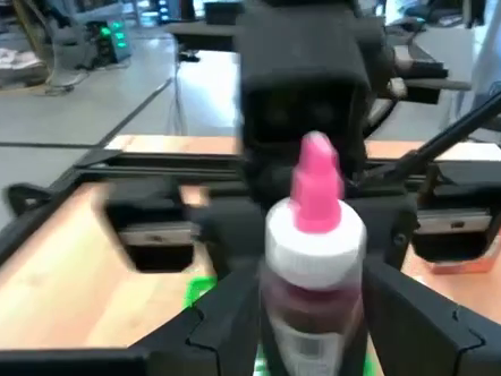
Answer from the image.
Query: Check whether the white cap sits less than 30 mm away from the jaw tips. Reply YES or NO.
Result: YES
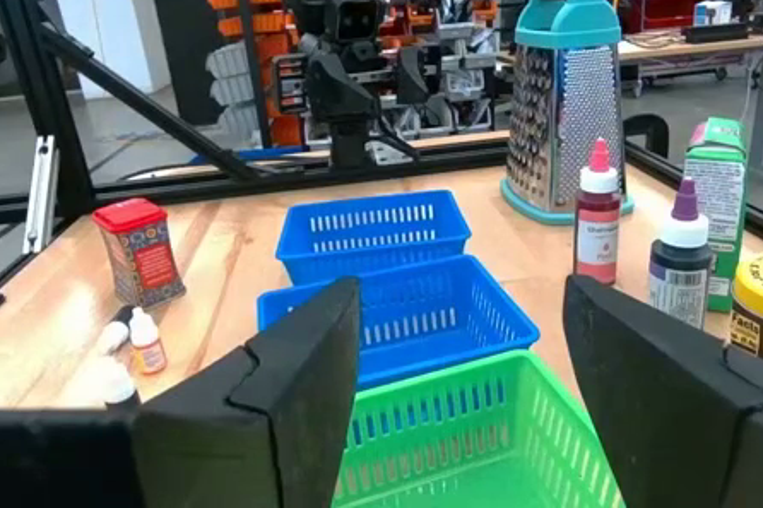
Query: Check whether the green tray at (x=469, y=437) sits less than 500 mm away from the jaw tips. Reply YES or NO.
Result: YES
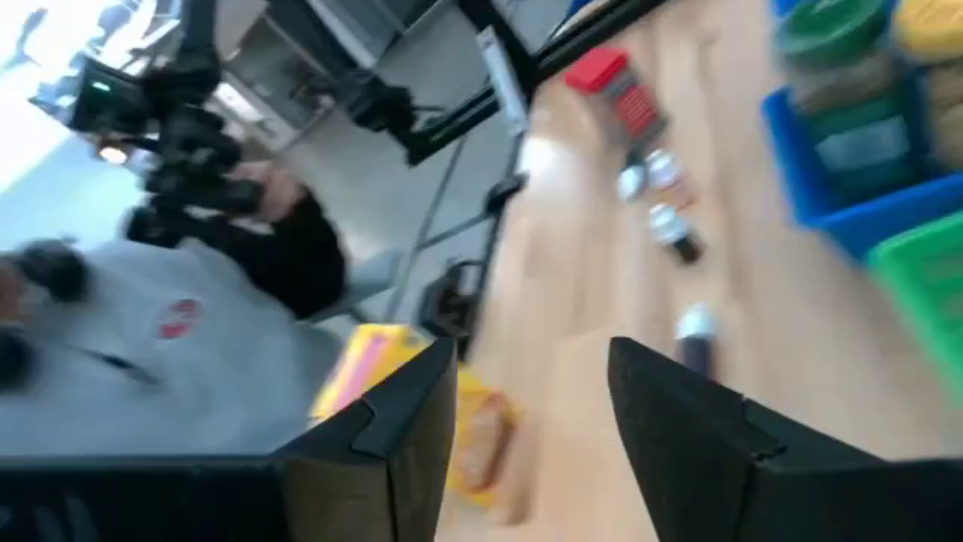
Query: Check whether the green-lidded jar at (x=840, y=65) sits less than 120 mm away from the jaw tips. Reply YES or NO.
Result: NO
